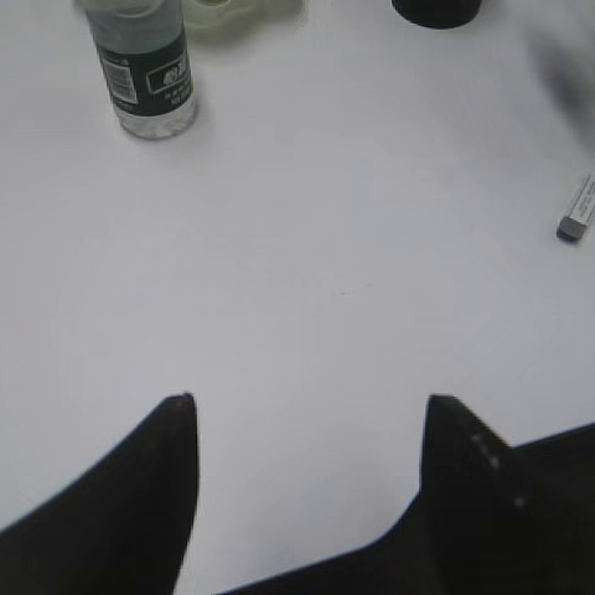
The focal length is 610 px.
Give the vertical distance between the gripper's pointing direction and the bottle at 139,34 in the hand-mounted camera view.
77 mm up in the tool frame.
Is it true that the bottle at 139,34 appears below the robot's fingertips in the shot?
No.
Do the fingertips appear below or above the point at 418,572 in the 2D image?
The fingertips appear above the point at 418,572 in the 2D image.
